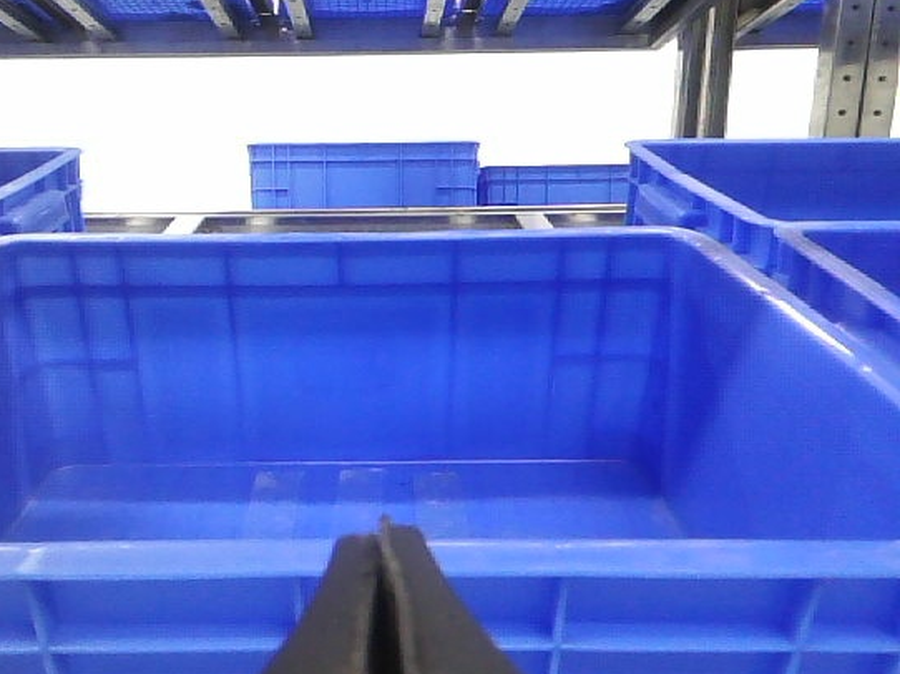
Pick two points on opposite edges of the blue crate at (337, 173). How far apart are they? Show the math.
Real size ~ 40.3 cm
Edges: (251, 175), (477, 175)
Size in pixels = 477 - 251 = 226 px
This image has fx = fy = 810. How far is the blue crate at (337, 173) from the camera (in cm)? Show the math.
Depth = focal length * real size / size in pixels = 810 * 40.3 / 226 = 144.4 cm
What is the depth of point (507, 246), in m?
0.484
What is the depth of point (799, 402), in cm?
34.6
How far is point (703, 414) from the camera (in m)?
0.444
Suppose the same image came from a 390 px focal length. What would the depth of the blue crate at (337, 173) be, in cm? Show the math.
Depth = focal length * real size / size in pixels = 390 * 40.3 / 226 = 69.5 cm
